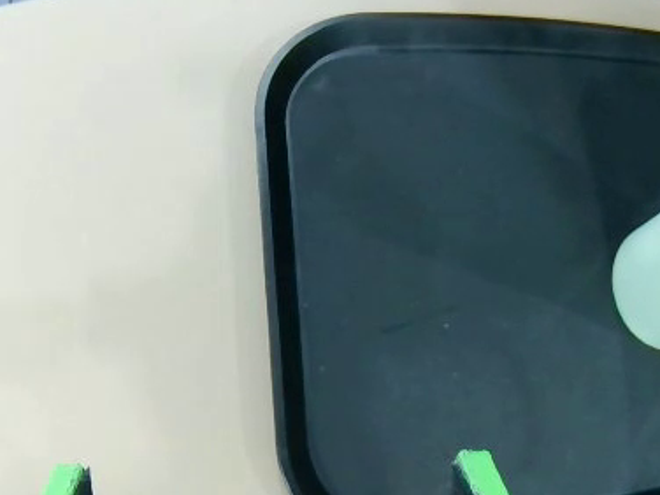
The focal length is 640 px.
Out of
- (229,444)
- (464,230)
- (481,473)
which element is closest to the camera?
(481,473)

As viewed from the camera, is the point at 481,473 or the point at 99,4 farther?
the point at 99,4

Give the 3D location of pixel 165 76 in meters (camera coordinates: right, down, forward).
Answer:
(-0.084, -0.091, 0.318)

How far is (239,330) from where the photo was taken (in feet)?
0.953

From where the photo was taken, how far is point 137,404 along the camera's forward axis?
278 millimetres

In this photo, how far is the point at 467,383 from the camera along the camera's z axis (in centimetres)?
28.9

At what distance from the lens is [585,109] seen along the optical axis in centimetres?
32.9

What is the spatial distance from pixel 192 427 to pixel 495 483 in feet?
0.616

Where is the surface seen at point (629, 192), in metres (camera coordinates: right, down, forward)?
(0.163, -0.032, 0.320)

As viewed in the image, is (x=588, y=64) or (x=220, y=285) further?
(x=588, y=64)

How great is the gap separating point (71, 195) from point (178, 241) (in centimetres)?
6.1

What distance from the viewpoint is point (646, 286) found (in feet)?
0.886

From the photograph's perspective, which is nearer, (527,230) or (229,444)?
(229,444)

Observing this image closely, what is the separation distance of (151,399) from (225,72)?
169 mm

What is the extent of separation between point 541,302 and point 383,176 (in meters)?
0.099

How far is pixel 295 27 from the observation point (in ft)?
1.084

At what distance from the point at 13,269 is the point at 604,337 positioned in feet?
0.979

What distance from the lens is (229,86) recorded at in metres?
0.319

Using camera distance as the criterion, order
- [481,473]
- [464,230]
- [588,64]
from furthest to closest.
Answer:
[588,64], [464,230], [481,473]

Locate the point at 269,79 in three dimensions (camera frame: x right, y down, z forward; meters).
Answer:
(-0.029, -0.082, 0.303)

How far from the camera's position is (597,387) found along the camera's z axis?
29.4 cm

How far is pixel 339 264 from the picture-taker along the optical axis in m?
0.298

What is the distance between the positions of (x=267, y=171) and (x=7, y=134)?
14.4cm
